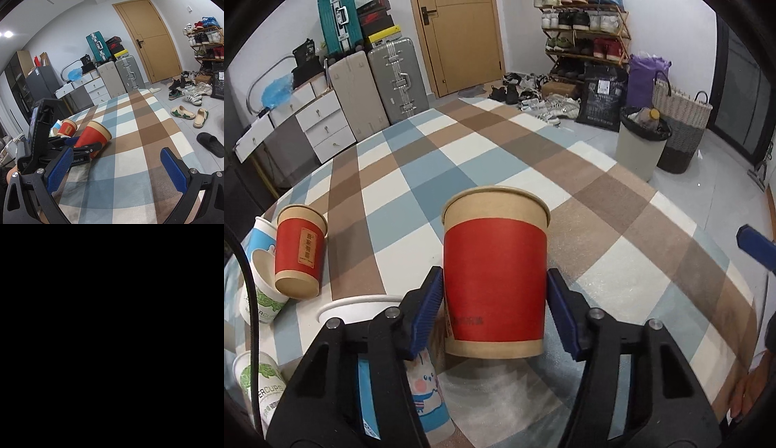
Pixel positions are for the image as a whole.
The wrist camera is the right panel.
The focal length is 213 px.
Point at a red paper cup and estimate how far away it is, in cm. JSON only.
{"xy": [496, 276], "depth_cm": 9.3}
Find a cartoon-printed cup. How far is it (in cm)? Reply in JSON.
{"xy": [427, 389], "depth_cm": 7.4}
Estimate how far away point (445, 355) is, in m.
0.120
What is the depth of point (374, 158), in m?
0.314
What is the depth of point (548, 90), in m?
1.369
